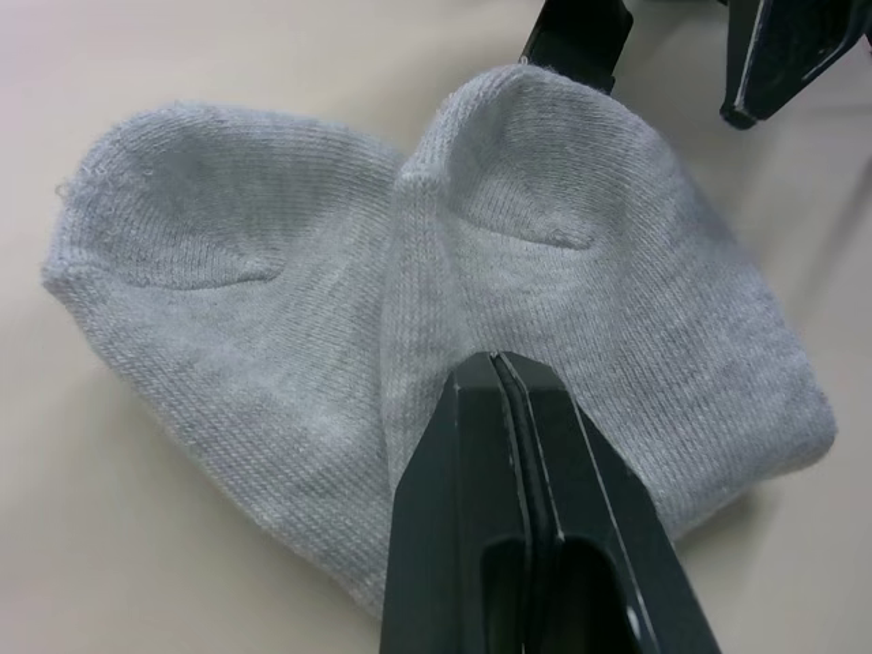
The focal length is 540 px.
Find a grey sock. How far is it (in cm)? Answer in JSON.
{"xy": [286, 278], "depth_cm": 11.4}
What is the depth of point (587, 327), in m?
0.10
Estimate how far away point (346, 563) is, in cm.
8.1
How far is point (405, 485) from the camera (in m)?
0.07
